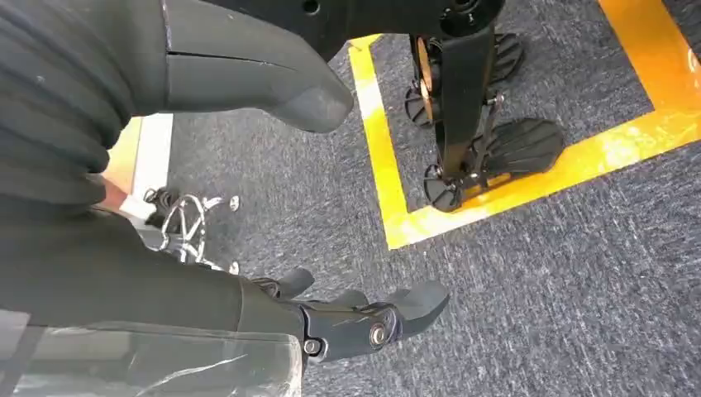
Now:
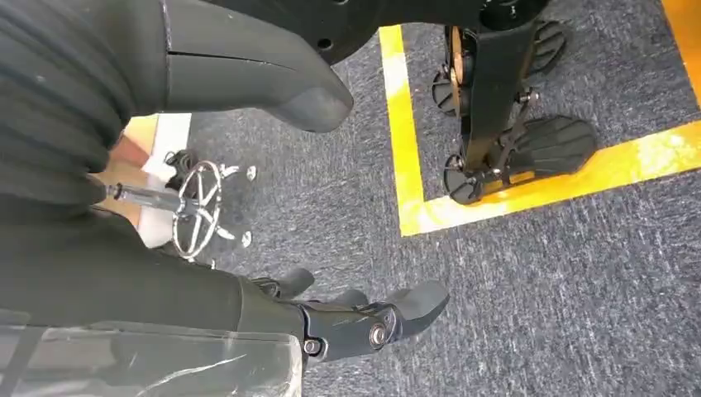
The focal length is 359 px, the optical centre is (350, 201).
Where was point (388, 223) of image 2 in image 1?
[375, 238]
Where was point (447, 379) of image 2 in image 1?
[448, 388]
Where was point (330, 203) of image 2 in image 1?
[315, 224]
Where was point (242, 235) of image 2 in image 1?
[229, 266]
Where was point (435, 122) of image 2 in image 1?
[411, 137]
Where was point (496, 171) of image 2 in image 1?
[473, 176]
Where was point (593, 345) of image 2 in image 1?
[586, 335]
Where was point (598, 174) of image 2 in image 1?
[569, 169]
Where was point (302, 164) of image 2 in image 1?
[285, 189]
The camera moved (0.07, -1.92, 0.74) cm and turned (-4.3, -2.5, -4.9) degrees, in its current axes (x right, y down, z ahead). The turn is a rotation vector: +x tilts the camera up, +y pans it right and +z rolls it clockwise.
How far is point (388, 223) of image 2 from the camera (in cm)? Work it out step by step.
In image 1: (375, 238)
Lens distortion: small
Without the rotation = (375, 238) rotated by (4.3, 2.5, 4.9) degrees = (389, 214)
Parallax in y = 214 - 223 = -9 px, too small to triangulate
Depth by eye: about 75.0 cm
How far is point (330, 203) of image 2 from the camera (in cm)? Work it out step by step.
In image 1: (315, 224)
Lens distortion: small
Without the rotation = (315, 224) rotated by (4.3, 2.5, 4.9) degrees = (330, 195)
Parallax in y = 195 - 203 = -8 px, too small to triangulate
Depth by eye: about 87.7 cm
